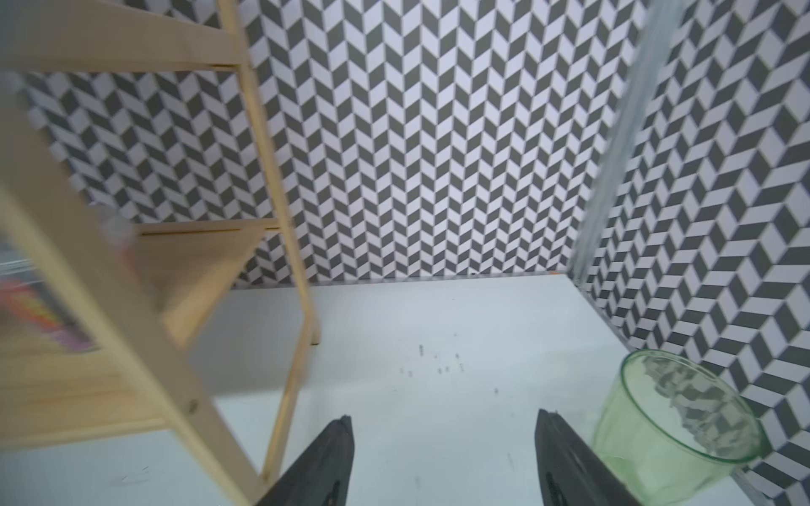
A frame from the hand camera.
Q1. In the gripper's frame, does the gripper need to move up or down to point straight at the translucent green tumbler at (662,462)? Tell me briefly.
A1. It's down in the gripper's frame.

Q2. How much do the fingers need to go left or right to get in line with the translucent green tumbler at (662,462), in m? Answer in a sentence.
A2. In the left-right direction, the translucent green tumbler at (662,462) is displaced from the claw by 0.158 meters right.

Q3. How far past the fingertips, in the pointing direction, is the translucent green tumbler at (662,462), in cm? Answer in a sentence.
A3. In the pointing direction, the distance still to close between the jaws and the translucent green tumbler at (662,462) is 5.4 centimeters.

